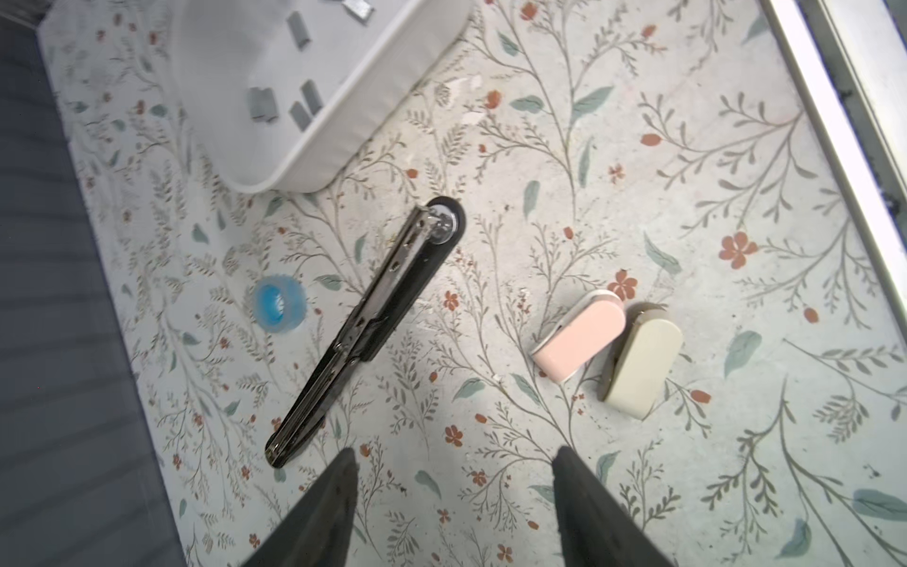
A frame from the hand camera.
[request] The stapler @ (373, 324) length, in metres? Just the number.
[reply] 0.286
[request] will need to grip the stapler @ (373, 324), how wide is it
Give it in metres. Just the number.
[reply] 0.038
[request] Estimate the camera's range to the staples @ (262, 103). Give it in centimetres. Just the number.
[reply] 30.3
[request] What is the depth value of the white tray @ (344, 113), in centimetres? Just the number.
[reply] 22.1
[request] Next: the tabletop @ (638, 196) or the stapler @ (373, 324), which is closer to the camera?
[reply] tabletop
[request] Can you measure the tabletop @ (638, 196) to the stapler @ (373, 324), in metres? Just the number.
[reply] 0.207
